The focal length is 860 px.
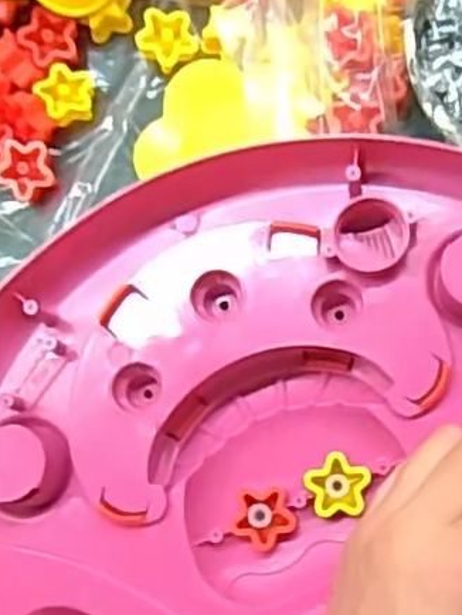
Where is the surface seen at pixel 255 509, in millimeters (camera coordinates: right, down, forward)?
(10, 83, 347)

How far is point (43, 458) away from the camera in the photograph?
351 mm

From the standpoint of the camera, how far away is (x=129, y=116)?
42.1 centimetres

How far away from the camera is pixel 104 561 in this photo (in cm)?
35.0

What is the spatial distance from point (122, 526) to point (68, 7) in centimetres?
23.7

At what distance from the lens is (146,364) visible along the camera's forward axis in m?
0.366

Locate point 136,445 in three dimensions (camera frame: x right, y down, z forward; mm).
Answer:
(-39, 57, 355)

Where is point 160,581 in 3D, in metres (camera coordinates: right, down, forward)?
(-0.029, 0.112, 0.342)

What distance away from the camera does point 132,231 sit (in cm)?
38.0

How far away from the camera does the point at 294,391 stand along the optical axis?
1.212 ft

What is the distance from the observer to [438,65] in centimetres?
36.6

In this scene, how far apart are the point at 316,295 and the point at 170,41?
0.141m

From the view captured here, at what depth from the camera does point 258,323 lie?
363mm

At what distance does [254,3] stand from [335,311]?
5.79 inches

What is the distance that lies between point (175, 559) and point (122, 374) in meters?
0.080

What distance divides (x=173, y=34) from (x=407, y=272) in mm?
160

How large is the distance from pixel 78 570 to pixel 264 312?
13.3 centimetres

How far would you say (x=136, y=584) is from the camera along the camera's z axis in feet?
1.130
